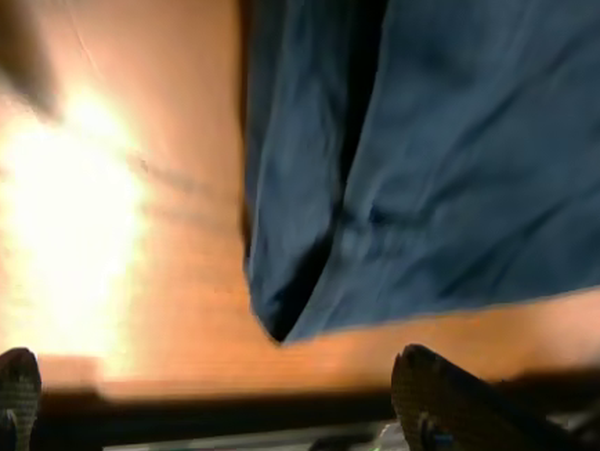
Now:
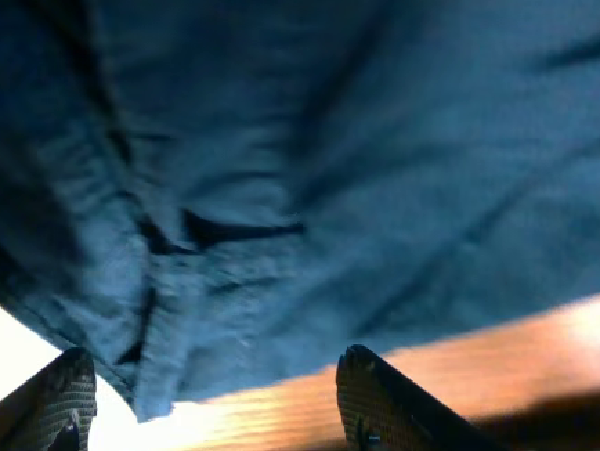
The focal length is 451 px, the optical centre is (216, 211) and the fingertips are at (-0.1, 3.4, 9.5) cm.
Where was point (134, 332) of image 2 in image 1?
[292, 277]
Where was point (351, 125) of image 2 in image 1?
[477, 154]
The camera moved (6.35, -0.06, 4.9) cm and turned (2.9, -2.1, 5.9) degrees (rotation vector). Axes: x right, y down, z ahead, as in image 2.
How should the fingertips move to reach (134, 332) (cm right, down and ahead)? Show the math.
Match in image 1: (292, 277)
Lens distortion: small
Without the rotation = (292, 277) rotated by (-2.9, 2.1, -5.9) degrees = (317, 292)
Shift in x = 317 - 134 = 183 px
Pixels from centre = 317 - 216 = 101 px
Depth = (focal length · move right - pixels from centre · move ahead) / shift = (451 · 6.35 - 101 · 4.9) / 183 = (2863.85 - 494.9) / 183 = 2368.95 / 183 = 12.9 cm
Right of the camera = (x - centre x) · depth / focal length = (134 - 216) · 12.9 / 451 = -2.3 cm
Down from the camera = (y - centre y) · depth / focal length = (332 - 211) · 12.9 / 451 = 3.5 cm
Offset = (right, down, depth) - fingertips = (-2.3, 3.5, 12.9) - (-0.1, 3.4, 9.5) = (-2.2, 0.1, 3.4) cm
Would the fingertips close on that exact spot? no
